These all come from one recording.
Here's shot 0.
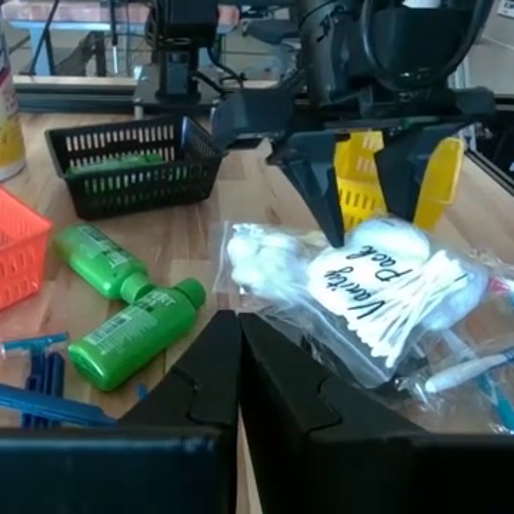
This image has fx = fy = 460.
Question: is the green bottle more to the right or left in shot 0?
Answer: left

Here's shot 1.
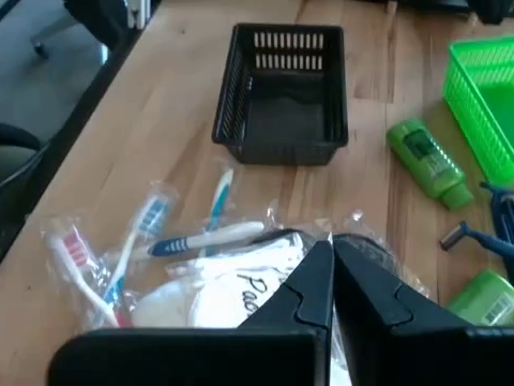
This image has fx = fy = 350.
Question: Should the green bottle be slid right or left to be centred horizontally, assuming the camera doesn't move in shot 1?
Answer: left

